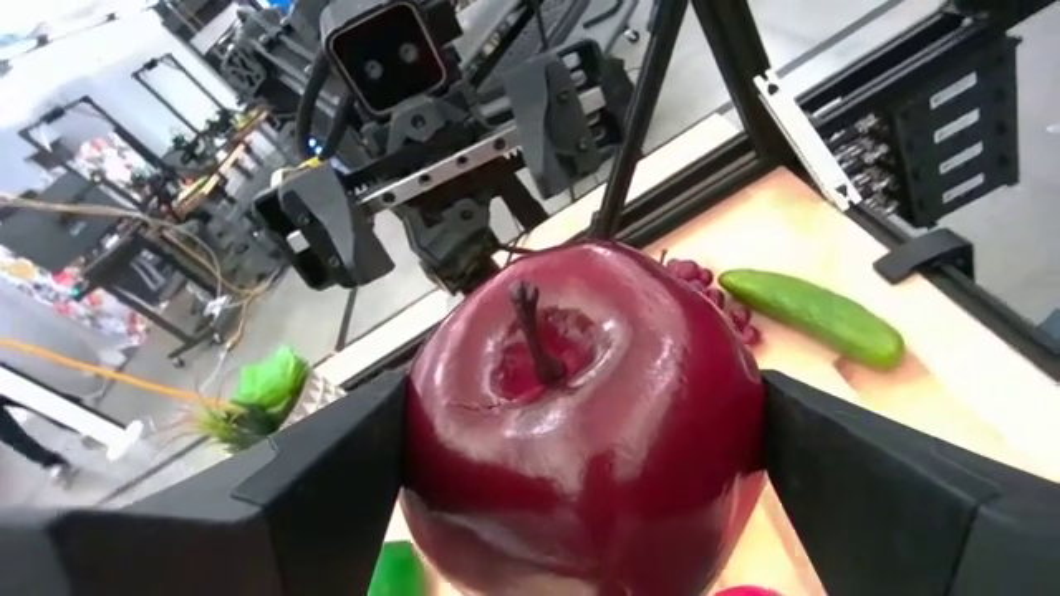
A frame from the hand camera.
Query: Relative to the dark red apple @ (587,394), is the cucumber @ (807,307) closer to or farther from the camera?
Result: farther
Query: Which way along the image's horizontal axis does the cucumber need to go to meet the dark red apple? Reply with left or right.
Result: left
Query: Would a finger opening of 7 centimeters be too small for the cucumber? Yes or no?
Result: No
